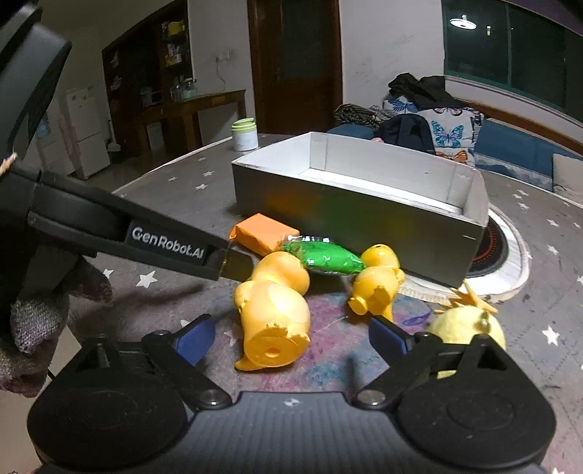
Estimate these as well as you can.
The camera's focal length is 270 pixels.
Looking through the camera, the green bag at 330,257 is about 20 cm away.
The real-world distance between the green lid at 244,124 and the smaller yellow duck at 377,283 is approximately 55 cm.
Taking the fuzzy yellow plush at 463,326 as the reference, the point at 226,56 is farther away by 196 cm.
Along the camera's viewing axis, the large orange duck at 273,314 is 15 cm out.
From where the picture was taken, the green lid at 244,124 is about 59 cm away.
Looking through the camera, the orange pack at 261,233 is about 27 cm away.
